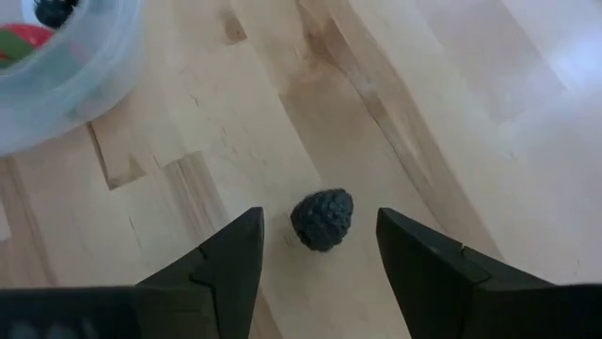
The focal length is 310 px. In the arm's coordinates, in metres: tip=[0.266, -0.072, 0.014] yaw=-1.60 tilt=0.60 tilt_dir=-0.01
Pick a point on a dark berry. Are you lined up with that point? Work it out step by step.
Dark berry: at (322, 219)
Spot straight below the gripper: (326, 223)
Error right in the picture ≈ -0.002 m
Error up in the picture ≈ 0.002 m
Picture right, in the arm's axes = (cos(yaw), sin(yaw)) = (cos(-1.60), sin(-1.60)) = (-0.029, -1.000)
Picture up, in the arm's axes = (-sin(yaw), cos(yaw)) = (1.000, -0.029)
Move = error right · picture right + error up · picture up = -0.002 · (-0.029, -1.000) + 0.002 · (1.000, -0.029) = (0.002, 0.002) m
Goal = tip + move = (0.266, -0.072) + (0.002, 0.002) = (0.268, -0.070) m
Distance to move = √(0.002² + 0.002²) = 0.003 m
Lined up (within 0.02 m)? 0.003 < 0.02, so yes
